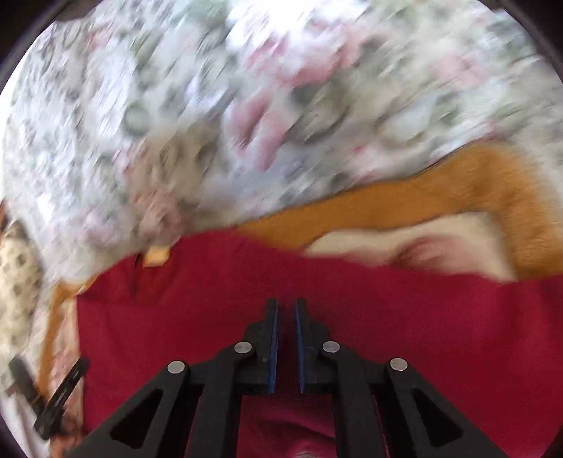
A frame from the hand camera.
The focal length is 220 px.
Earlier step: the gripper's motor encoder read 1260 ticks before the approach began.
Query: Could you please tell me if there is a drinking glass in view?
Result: No, there is no drinking glass in view.
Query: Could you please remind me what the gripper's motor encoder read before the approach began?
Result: 1260 ticks
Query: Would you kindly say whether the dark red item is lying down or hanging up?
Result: Lying down
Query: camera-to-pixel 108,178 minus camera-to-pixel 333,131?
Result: Approximately 39 millimetres
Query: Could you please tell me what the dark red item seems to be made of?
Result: Soft fabric
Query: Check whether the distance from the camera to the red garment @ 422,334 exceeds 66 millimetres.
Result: Yes
